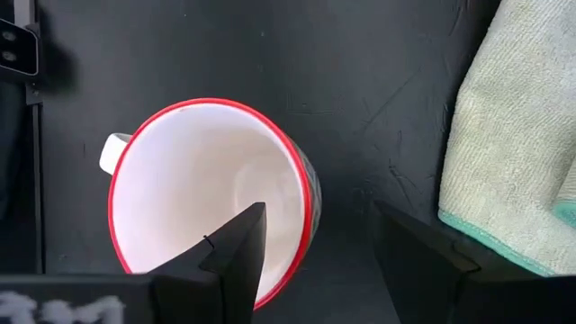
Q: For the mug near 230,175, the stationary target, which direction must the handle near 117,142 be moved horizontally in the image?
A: right
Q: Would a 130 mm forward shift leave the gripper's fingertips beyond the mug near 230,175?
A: yes
